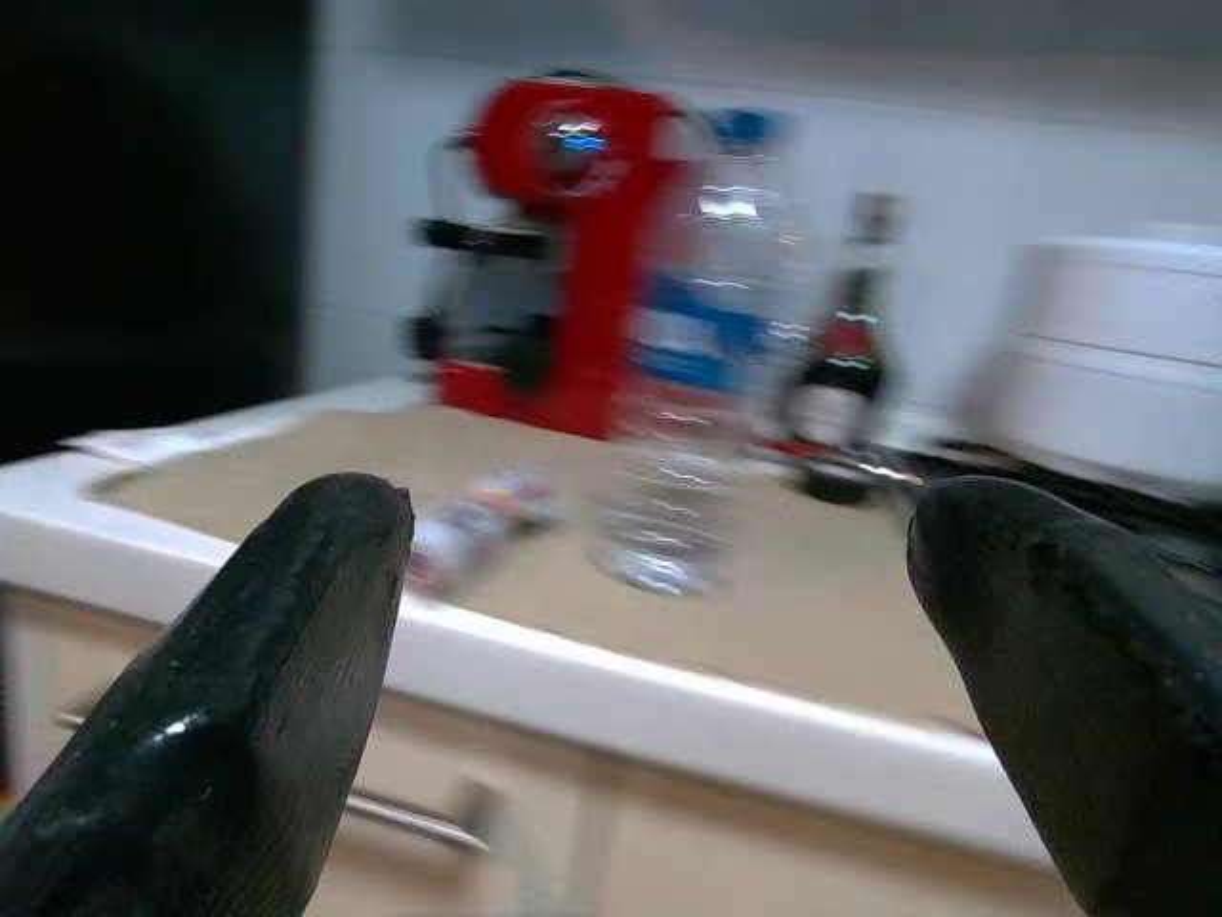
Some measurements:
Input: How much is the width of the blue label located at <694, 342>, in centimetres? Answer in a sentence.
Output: The physical width of the blue label located at <694, 342> comes out to 5.3 cm.
